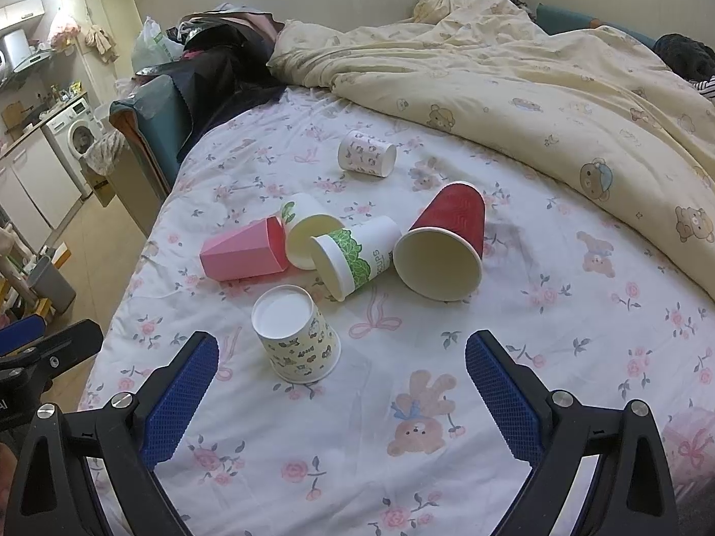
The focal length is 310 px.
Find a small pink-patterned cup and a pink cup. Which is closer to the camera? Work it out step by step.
Small pink-patterned cup: pixel (367, 154), depth ≈ 45.2 cm
Pink cup: pixel (245, 254), depth ≈ 33.5 cm
Comparison: 33.5 < 45.2
Answer: pink cup
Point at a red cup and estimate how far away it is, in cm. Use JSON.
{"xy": [444, 244], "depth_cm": 26.6}
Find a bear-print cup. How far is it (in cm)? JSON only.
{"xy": [298, 341], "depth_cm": 23.2}
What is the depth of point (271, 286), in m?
0.355
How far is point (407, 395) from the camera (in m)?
0.238
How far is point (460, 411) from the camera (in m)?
0.217
